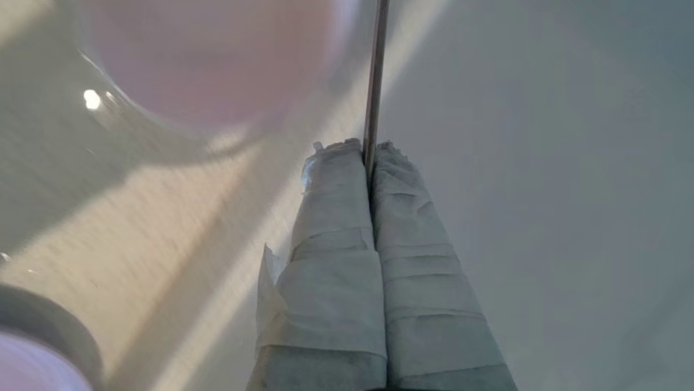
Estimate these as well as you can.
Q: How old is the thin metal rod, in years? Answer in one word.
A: Unknown
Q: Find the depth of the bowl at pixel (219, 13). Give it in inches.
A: 9.3in
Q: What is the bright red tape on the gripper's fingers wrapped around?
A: The wrapping is pale grey, not red.
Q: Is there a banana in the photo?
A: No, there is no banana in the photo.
